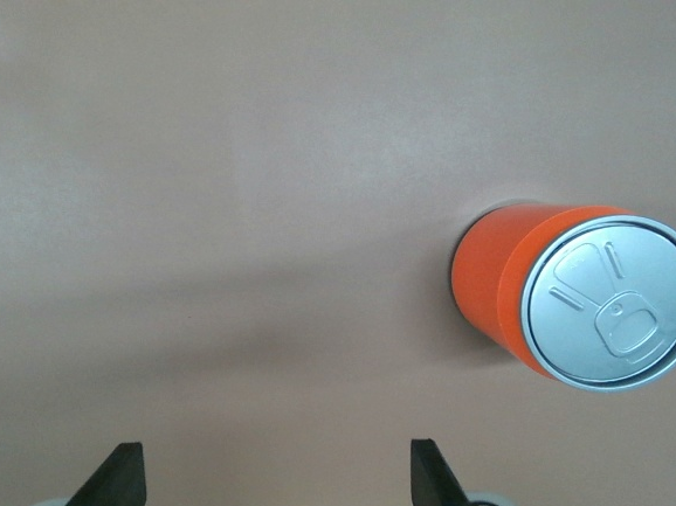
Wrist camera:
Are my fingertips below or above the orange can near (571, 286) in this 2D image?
below
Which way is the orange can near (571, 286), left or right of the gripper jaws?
right
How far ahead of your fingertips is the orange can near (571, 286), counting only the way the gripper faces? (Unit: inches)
9.6
